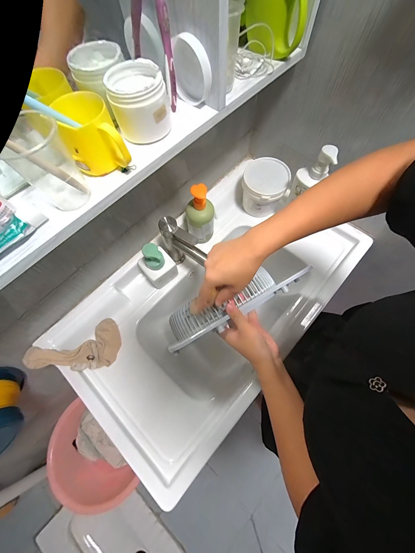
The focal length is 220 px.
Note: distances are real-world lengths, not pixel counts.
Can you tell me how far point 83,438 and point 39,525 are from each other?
1.903 feet

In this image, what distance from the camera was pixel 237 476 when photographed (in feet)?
3.451

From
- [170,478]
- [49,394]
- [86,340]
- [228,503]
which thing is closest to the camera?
[170,478]

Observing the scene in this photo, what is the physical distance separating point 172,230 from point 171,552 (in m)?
1.406

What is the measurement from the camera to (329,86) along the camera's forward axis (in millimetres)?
451

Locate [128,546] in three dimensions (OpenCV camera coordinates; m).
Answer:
(-0.375, 1.289, 1.063)

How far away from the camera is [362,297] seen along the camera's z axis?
0.657 metres

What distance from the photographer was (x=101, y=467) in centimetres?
85.7

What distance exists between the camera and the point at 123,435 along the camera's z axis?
0.475 meters

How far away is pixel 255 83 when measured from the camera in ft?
1.253

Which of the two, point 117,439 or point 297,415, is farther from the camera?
point 117,439

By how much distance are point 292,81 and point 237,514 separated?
1578 mm

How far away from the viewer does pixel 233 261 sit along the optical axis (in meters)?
0.302

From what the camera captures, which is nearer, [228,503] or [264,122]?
[264,122]

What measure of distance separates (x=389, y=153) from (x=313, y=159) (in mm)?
391

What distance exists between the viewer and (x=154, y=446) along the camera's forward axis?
477 mm

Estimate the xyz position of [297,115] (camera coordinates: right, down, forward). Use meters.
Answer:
(0.217, -0.389, 0.539)

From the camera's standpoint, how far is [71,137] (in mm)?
258

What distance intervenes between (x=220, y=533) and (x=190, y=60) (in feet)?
5.144

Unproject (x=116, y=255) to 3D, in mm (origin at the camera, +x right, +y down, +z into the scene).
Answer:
(-243, -56, 596)

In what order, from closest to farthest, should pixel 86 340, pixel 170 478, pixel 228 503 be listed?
1. pixel 170 478
2. pixel 86 340
3. pixel 228 503

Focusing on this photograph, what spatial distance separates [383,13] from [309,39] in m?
0.112

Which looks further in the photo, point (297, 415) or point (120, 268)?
point (120, 268)
